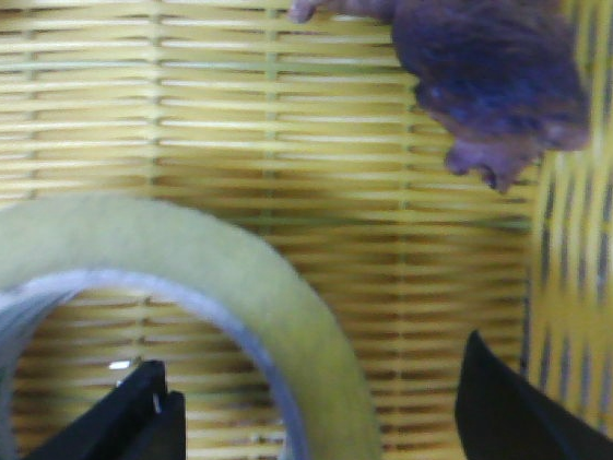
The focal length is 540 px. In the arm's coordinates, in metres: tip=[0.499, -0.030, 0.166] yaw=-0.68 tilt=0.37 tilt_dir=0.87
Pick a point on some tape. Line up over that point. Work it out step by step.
Tape: at (32, 254)
Going straight down, the gripper lands at: (320, 397)
Gap right in the image ≈ -0.054 m
Gap up in the image ≈ 0.032 m
Image right, in the arm's axes = (cos(yaw), sin(yaw)) = (cos(-0.68), sin(-0.68)) = (0.778, -0.629)
Image up, in the arm's axes = (-sin(yaw), cos(yaw)) = (0.629, 0.778)
Move = gap right × image right + gap up × image up = -0.054 × (0.778, -0.629) + 0.032 × (0.629, 0.778) = (-0.022, 0.059) m
Goal = tip + move = (0.499, -0.030) + (-0.022, 0.059) = (0.477, 0.029) m
Distance to move = √((-0.022)² + 0.059²) = 0.063 m
Lined up before moving (within 0.02 m)? 0.063 ≥ 0.02, so no
